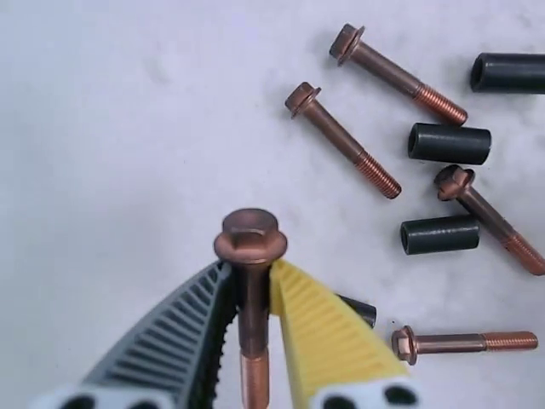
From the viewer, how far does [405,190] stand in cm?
20.1

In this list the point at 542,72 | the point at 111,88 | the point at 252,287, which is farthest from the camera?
the point at 111,88

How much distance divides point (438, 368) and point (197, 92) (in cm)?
20.1

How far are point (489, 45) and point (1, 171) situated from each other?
274mm

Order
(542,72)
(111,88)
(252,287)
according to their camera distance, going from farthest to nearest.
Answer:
(111,88) > (542,72) > (252,287)

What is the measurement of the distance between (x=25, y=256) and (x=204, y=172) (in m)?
0.13

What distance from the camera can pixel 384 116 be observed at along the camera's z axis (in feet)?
0.64

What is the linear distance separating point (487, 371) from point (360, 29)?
19.3 centimetres

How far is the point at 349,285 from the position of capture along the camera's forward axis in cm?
21.4

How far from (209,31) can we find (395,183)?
0.12 m

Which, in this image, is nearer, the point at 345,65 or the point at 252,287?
the point at 252,287

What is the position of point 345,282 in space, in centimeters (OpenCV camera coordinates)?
(4.0, 4.2, 21.4)

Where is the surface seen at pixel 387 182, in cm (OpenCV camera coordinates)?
(5.7, -1.2, 19.4)

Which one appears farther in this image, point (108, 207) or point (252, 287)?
point (108, 207)

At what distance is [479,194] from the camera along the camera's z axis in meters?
0.19

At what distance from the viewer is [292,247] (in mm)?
215

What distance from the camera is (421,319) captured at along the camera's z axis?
21.2 cm

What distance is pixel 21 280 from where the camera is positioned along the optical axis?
0.24 m

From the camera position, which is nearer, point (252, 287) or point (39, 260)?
point (252, 287)

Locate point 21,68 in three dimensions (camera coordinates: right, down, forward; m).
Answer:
(-0.140, -0.077, 0.214)

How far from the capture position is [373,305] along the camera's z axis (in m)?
0.21

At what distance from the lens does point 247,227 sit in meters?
0.11

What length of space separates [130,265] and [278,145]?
114 mm
